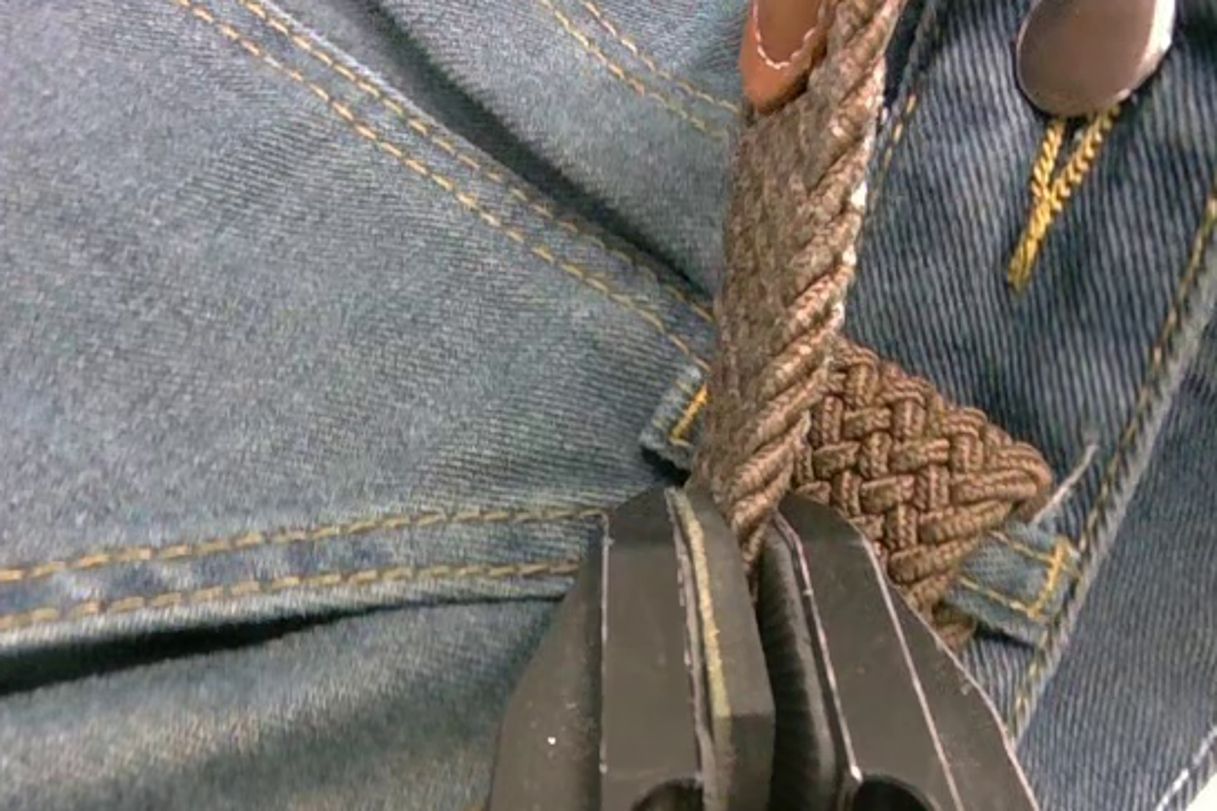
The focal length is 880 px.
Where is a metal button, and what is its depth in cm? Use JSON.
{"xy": [1093, 38], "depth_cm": 9.3}
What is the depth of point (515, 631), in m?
0.10
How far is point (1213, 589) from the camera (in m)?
0.11
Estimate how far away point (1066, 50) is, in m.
0.10
